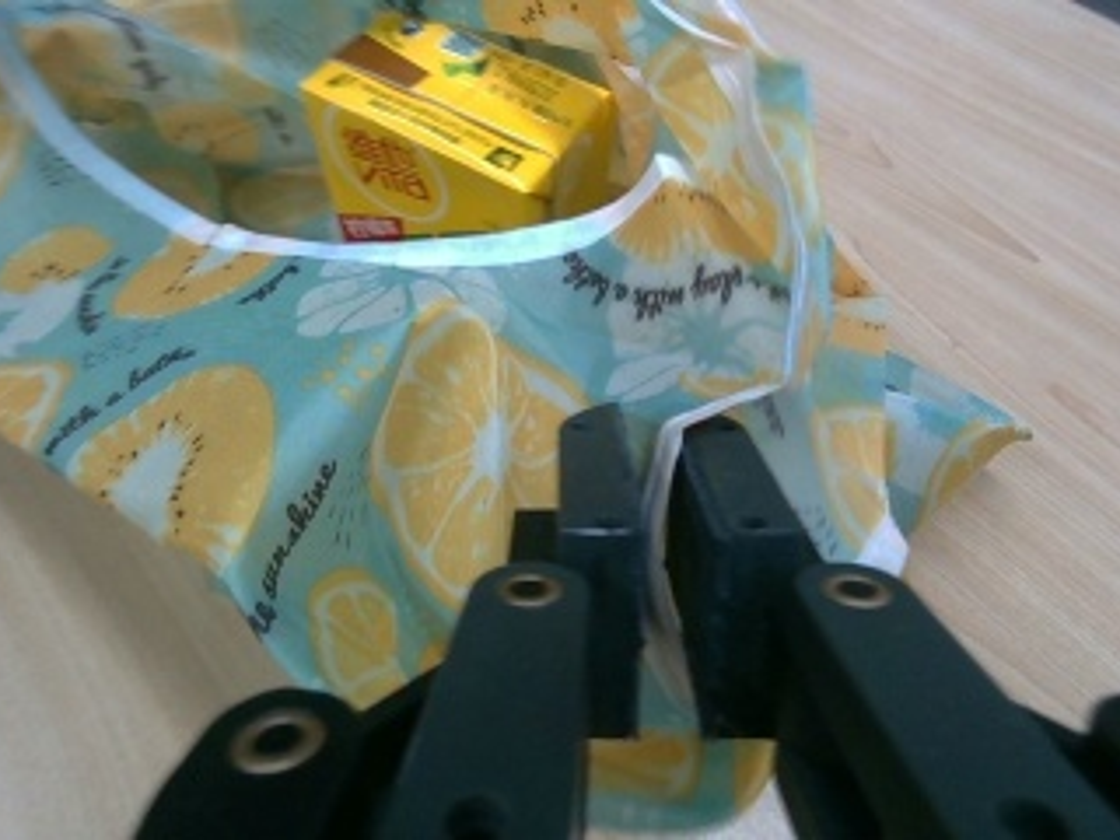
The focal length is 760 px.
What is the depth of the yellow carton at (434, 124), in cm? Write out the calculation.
Actual size ~ 7.3 cm
Edges: (311, 132), (619, 112)
Size in the image = sqrt((619 - 311)**2 + (132 - 112)**2) = 309 px
Depth = focal length * actual size / size in the image = 760 * 7.3 / 309 = 18.0 cm
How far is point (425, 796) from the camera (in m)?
0.05
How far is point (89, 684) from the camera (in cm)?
20.4
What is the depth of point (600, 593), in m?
0.08
